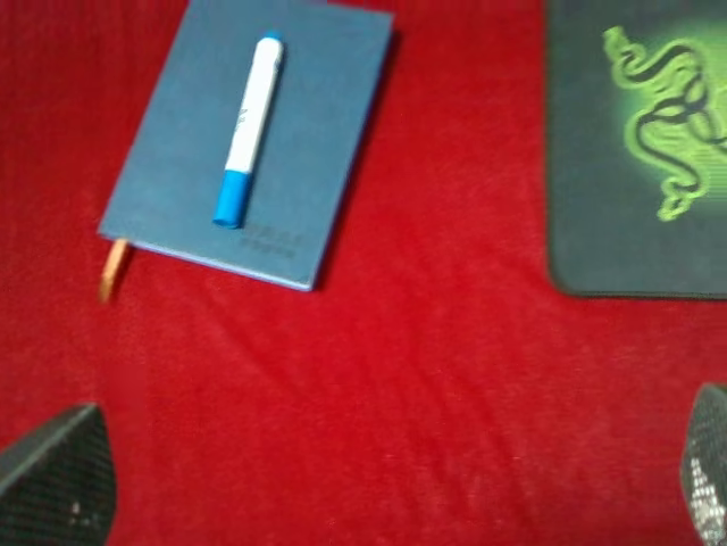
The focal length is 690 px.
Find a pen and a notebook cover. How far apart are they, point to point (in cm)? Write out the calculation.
Pen: pixel (268, 51), depth: about 48.3 cm
Notebook cover: pixel (163, 201), depth: about 47.4 cm
Offset in the image plane: about 12.7 cm
Depth offset = 48.3 - 47.4 = 0.9 cm
Distance = sqrt(offset in the image plane^2 + depth offset^2) = sqrt(12.7^2 + 0.9^2) = 12.7 cm
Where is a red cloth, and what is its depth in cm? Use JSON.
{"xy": [435, 398], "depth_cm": 45.3}
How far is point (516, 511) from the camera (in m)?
0.426
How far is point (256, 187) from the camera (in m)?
0.471
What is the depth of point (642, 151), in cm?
48.0
